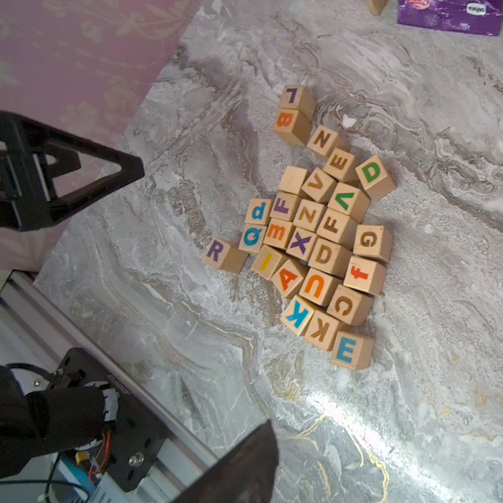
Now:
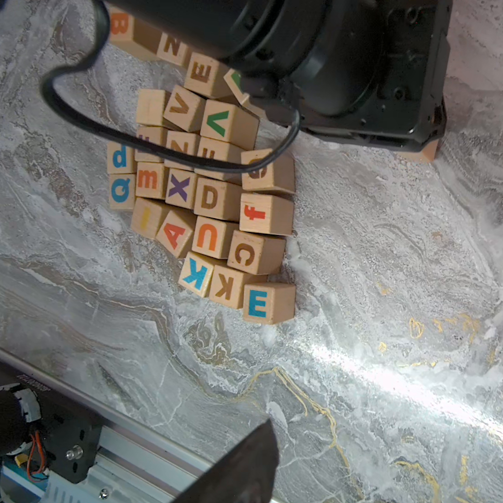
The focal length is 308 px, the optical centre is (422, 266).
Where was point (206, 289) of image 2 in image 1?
[303, 329]
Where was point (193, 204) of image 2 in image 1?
[309, 257]
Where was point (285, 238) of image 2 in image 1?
[374, 298]
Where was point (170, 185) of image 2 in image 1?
[294, 239]
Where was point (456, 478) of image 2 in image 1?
out of view
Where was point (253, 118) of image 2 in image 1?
[368, 199]
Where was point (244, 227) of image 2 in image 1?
[348, 284]
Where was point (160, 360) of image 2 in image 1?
[237, 385]
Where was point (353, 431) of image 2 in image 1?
[405, 491]
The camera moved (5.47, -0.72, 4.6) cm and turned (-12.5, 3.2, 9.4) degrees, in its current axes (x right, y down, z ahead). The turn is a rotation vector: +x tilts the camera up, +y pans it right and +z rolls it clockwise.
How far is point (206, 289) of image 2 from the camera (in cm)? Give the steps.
In image 1: (303, 329)
Lens distortion: small
Without the rotation = (303, 329) rotated by (12.5, -3.2, -9.4) degrees = (293, 282)
Parallax in x = 293 - 206 = 87 px
Pixels from centre = 293 - 422 = -129 px
Depth = (focal length * move right - pixels from centre * move ahead) / parallax = (308 * 5.47 - (-129) * 4.6) / 87 = (1684.76 - (-593.4)) / 87 = 2278.16 / 87 = 26.2 cm
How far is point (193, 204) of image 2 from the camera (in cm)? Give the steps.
In image 1: (309, 257)
Lens distortion: small
Without the rotation = (309, 257) rotated by (12.5, -3.2, -9.4) degrees = (280, 209)
Parallax in x = 280 - 193 = 87 px
Pixels from centre = 280 - 422 = -142 px
Depth = (focal length * move right - pixels from centre * move ahead) / parallax = (308 * 5.47 - (-142) * 4.6) / 87 = (1684.76 - (-653.2)) / 87 = 2337.96 / 87 = 26.9 cm
